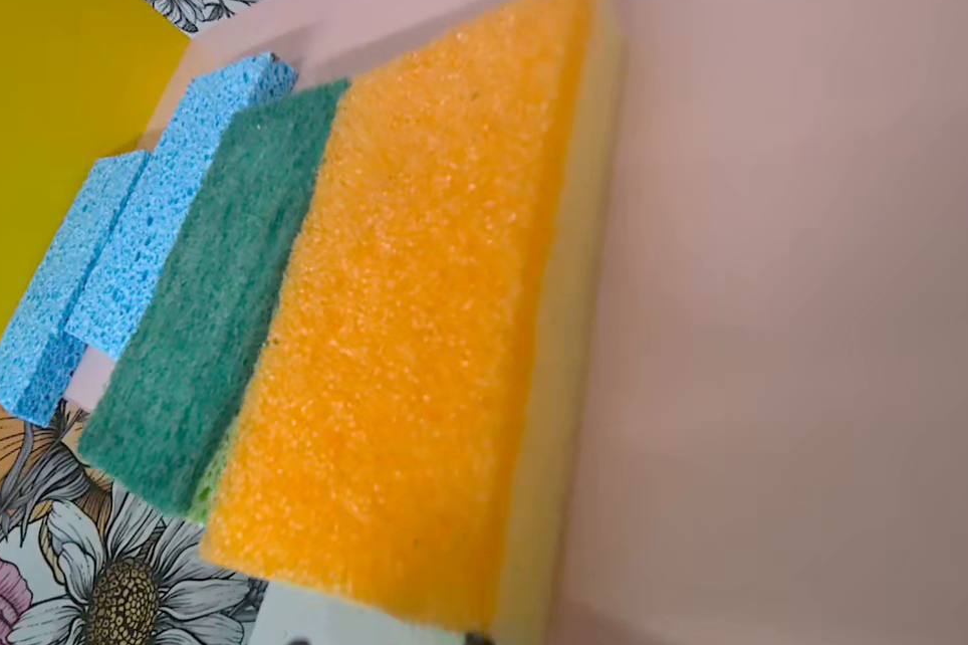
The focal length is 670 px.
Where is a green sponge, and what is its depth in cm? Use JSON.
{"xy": [153, 438], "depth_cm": 17.5}
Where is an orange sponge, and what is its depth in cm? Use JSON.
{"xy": [407, 421], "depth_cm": 11.4}
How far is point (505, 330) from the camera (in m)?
0.108
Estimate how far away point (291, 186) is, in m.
0.179
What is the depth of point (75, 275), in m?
0.296
